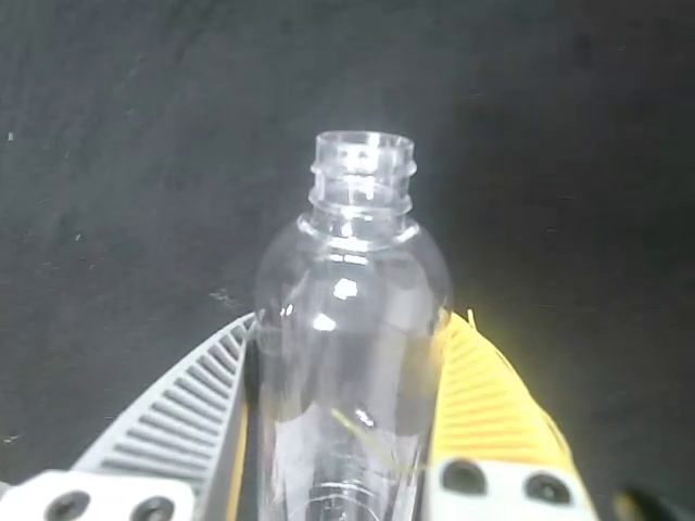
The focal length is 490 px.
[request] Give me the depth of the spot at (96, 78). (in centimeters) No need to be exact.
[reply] 18
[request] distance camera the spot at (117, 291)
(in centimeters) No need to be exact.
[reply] 21
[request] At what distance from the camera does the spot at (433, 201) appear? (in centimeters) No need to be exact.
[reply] 18
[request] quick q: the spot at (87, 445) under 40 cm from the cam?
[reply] yes
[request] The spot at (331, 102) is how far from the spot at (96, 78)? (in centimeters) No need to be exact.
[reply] 9
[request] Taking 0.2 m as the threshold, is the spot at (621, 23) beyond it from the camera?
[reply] no
